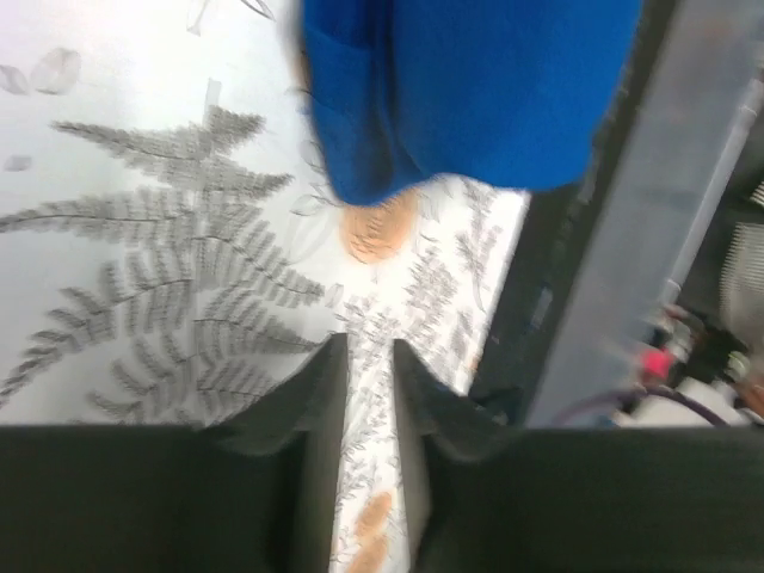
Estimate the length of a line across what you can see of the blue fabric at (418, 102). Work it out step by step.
Physical size ≈ 8.4 cm
Opposite edges: (313, 102), (609, 102)
Size in the image = 609 - 313 = 296 px
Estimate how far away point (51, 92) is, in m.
0.095
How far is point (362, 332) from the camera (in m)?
0.194
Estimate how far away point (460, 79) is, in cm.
11.9
